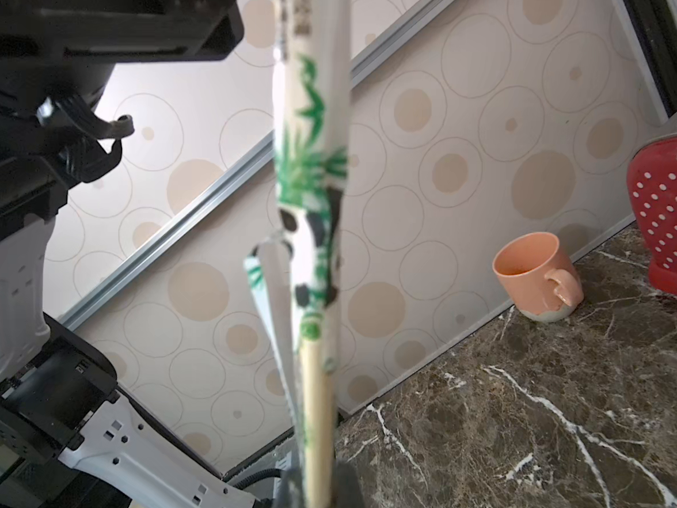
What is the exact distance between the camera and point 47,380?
0.34m

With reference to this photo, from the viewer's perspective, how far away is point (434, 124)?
0.61m

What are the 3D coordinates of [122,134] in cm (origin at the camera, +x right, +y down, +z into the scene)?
(-9.4, -4.8, 16.4)

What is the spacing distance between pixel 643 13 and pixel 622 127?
0.15 m

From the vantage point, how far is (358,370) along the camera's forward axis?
0.73 metres

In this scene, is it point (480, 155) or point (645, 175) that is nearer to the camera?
point (645, 175)

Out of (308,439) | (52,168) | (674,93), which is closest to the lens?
(308,439)

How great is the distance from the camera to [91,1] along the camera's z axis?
0.08 metres

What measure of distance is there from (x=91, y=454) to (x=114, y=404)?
44mm

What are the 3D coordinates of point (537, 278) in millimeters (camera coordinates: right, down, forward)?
(259, 31, 519)

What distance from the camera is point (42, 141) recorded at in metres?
0.16

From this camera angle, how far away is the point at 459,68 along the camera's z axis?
591 mm

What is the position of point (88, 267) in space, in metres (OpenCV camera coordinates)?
(-0.419, 0.022, 0.625)

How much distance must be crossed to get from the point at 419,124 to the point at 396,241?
6.95 inches

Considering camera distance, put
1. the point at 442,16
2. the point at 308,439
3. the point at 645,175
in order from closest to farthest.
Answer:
the point at 308,439
the point at 645,175
the point at 442,16

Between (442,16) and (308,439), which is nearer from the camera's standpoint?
(308,439)

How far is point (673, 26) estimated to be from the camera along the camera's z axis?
569 mm

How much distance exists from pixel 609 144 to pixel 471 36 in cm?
28.2

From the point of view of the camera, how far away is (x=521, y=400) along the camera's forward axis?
1.625 feet

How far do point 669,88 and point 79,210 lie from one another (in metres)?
0.92

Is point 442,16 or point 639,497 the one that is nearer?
point 639,497

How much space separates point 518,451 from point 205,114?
23.09 inches

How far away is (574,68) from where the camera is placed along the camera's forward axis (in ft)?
1.99
